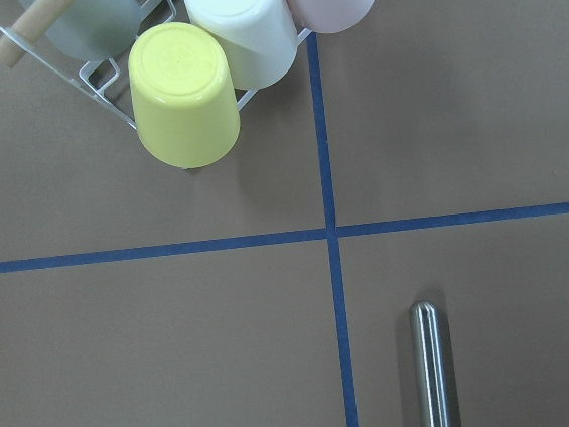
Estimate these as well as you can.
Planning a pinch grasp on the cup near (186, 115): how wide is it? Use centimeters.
6.2cm
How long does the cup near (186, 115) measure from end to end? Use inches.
3.8in
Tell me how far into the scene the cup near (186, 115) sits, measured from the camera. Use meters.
0.285m
